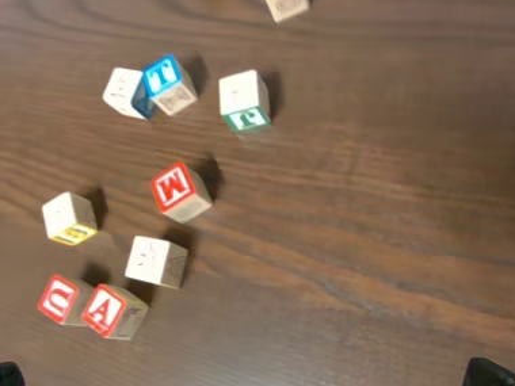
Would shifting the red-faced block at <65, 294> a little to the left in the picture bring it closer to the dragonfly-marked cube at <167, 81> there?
No.
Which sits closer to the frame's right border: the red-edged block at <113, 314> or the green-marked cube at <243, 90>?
The green-marked cube.
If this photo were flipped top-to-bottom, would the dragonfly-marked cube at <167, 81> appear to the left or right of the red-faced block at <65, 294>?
Right.
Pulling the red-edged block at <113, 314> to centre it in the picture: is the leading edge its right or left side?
Right.
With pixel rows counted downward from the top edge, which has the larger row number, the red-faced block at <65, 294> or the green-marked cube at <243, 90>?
The red-faced block.
